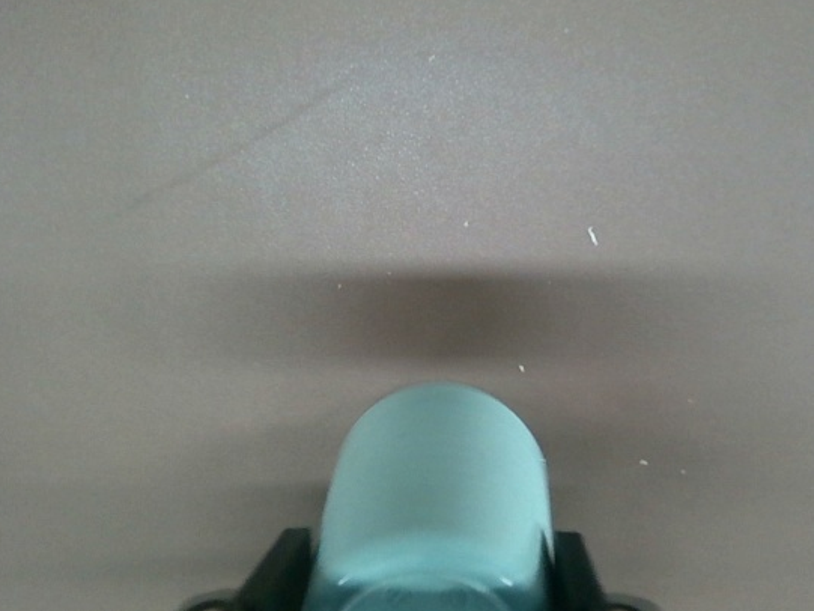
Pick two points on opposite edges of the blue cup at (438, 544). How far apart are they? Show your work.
Physical size ~ 5.4 cm
Endpoints: (319, 544), (549, 544)
Size in pixels = 549 - 319 = 230 px
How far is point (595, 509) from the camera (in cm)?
20.6
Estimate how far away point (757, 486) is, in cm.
20.6
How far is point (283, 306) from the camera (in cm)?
18.8
